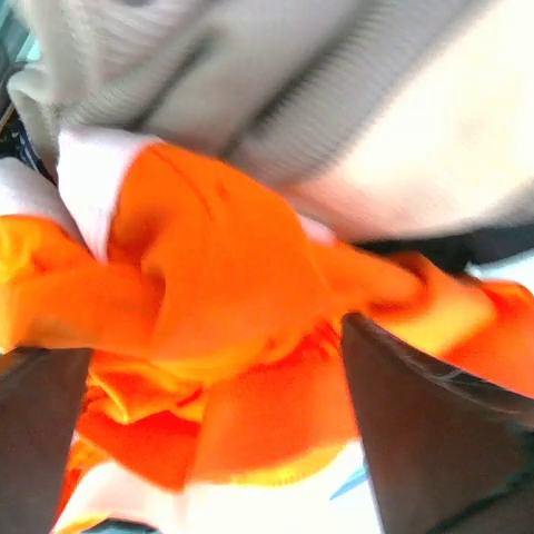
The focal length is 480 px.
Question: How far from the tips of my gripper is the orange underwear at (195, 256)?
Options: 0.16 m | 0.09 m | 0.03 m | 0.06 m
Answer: 0.06 m

